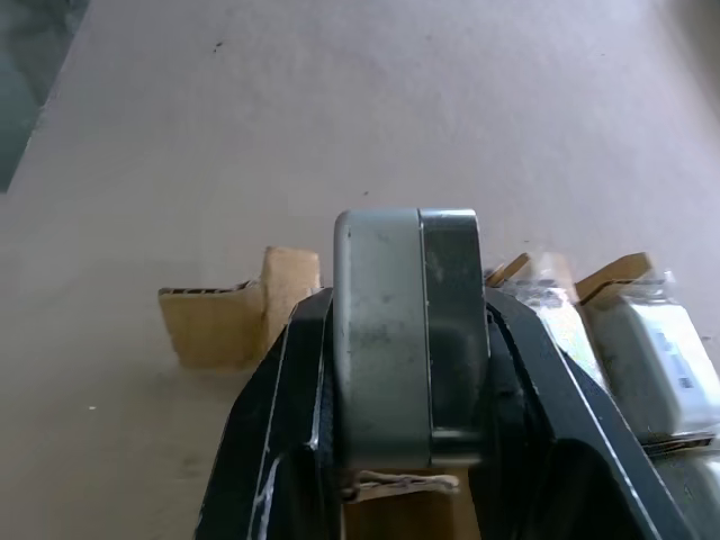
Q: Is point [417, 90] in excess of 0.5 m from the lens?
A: No
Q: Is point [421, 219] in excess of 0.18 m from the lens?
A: No
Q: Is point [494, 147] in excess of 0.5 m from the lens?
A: No
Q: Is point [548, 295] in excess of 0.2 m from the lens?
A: No
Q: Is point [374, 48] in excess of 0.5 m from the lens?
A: No
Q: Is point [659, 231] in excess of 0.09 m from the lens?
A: Yes
